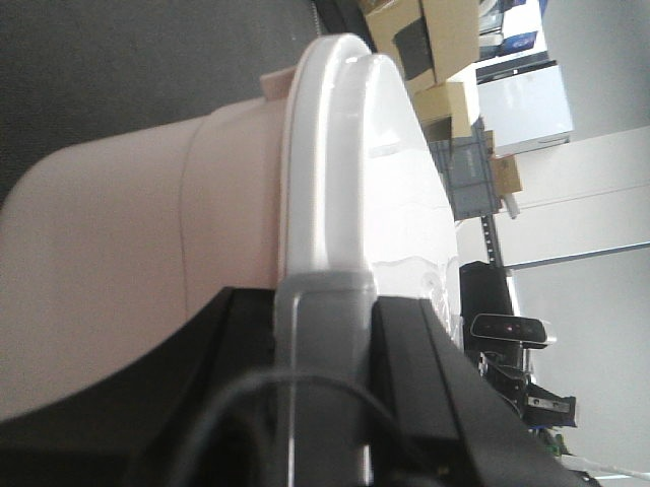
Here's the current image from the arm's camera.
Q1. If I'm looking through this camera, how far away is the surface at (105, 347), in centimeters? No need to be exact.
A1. 15 cm

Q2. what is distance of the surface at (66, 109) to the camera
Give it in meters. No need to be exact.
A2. 0.27 m

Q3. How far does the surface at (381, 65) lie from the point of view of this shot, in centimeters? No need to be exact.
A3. 14 cm

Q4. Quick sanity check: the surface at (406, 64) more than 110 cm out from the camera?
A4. yep

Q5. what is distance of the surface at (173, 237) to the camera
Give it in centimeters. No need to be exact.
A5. 14 cm

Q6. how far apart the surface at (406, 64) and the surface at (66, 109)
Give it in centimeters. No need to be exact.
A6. 121 cm

